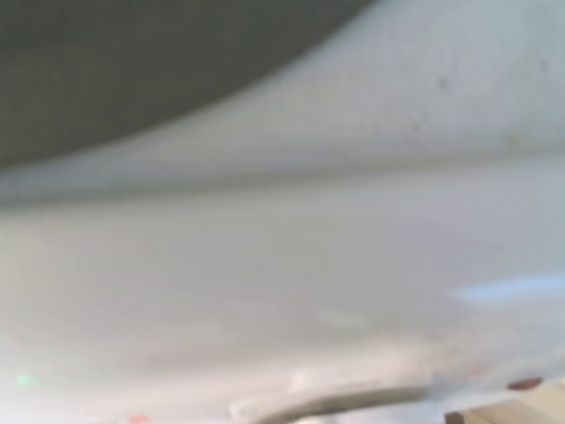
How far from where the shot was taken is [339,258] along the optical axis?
0.322 feet

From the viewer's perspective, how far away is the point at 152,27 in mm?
94

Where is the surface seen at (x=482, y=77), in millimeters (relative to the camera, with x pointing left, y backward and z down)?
(-34, -111, -23)

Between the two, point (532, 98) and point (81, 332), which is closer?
point (81, 332)

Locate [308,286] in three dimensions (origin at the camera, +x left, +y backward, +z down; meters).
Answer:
(-0.004, -0.098, 0.011)

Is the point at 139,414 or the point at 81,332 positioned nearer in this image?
the point at 81,332

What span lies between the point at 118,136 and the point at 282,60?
2.8 centimetres

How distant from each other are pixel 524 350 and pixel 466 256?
0.036 metres

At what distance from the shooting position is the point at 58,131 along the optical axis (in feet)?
0.301

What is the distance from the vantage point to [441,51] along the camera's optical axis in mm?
109

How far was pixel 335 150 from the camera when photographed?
10.7 centimetres

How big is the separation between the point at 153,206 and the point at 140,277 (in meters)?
0.010

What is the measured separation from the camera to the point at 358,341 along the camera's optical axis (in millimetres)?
103

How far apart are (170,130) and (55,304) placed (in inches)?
1.23

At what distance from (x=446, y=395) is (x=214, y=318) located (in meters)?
0.082

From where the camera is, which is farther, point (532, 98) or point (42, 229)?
point (532, 98)

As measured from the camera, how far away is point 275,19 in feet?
0.320

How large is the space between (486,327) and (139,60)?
71 millimetres

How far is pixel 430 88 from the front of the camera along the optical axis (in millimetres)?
109

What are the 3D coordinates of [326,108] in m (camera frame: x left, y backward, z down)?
(-0.007, -0.106, -0.017)

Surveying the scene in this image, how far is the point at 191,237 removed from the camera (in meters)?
0.093
